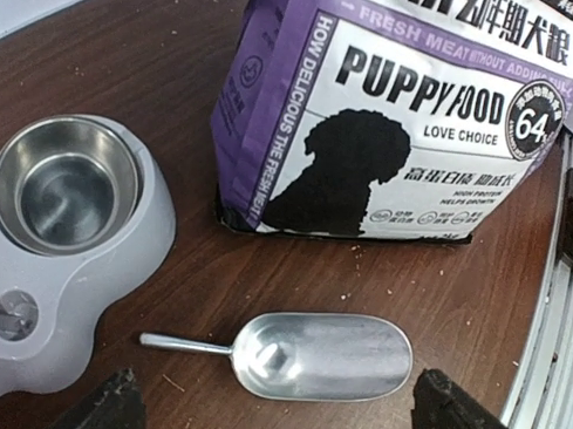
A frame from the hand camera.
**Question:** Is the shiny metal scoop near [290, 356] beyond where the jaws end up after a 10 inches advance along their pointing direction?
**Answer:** No

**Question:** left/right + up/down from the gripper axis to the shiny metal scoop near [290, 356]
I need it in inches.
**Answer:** 0.3 inches right / 4.3 inches down

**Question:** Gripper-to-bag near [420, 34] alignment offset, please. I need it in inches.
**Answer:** 2.8 inches right / 3.3 inches up

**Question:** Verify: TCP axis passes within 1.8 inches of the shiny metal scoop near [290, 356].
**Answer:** No

